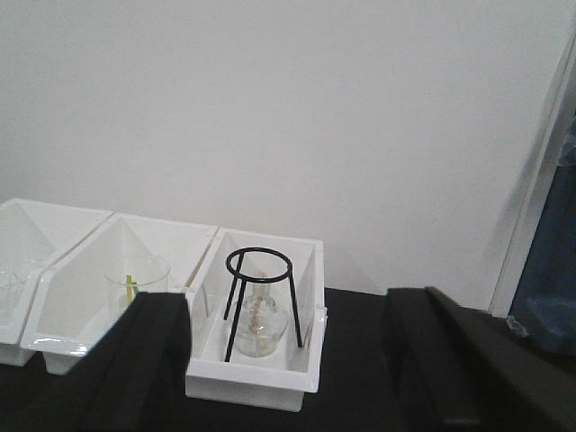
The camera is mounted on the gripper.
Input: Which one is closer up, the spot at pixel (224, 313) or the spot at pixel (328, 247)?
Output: spot at pixel (224, 313)
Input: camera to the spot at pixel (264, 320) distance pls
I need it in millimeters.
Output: 550
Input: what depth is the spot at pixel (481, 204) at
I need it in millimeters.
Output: 677
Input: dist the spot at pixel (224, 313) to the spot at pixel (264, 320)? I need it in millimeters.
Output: 80
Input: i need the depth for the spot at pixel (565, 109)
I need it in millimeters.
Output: 605
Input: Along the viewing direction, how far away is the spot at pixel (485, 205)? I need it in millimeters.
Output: 677
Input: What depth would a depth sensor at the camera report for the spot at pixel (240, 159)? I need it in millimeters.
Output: 683
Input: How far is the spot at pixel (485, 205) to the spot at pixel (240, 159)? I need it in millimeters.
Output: 379
